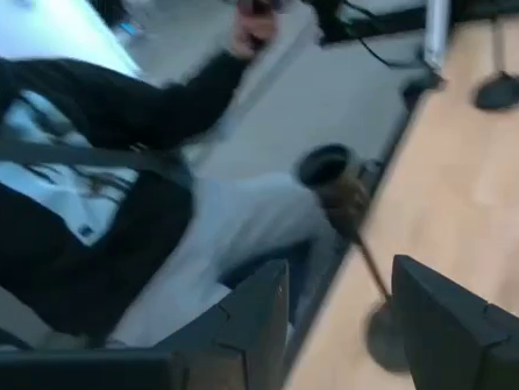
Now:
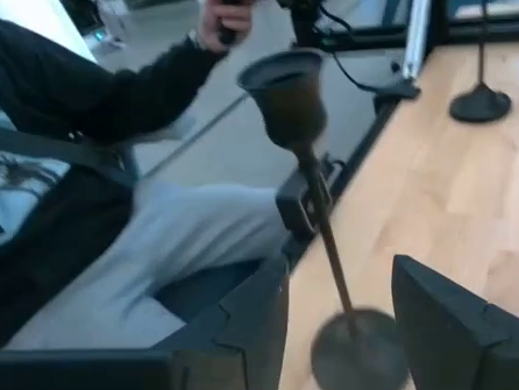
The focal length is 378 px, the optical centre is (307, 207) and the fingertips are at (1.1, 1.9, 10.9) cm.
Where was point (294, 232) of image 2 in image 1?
[339, 230]
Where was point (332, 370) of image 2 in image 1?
[383, 347]
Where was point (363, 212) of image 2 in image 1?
[398, 208]
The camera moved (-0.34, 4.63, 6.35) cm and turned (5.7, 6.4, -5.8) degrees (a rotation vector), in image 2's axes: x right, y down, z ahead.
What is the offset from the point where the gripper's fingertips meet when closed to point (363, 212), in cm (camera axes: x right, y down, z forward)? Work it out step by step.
Same point in image 1: (398, 208)
Lens distortion: small
With the camera's turn undone = (398, 208) rotated by (-5.7, -6.4, 5.8) degrees = (352, 252)
Parallax in y = 252 - 212 = 40 px
Pixels from centre = 252 - 207 = 45 px
Depth = (focal length * move down - pixels from centre * move ahead) / parallax = (378 * 4.63 - 45 * 6.35) / 40 = (1750.14 - 285.75) / 40 = 1464.39 / 40 = 36.6 cm
Right of the camera = (x - centre x) * depth / focal length = (363 - 307) * 36.6 / 378 = 5.4 cm
Down from the camera = (y - centre y) * depth / focal length = (212 - 207) * 36.6 / 378 = 0.5 cm
Offset = (right, down, depth) - fingertips = (5.4, 0.5, 36.6) - (1.1, 1.9, 10.9) = (4.3, -1.4, 25.7) cm
Would the fingertips close on that exact spot? no
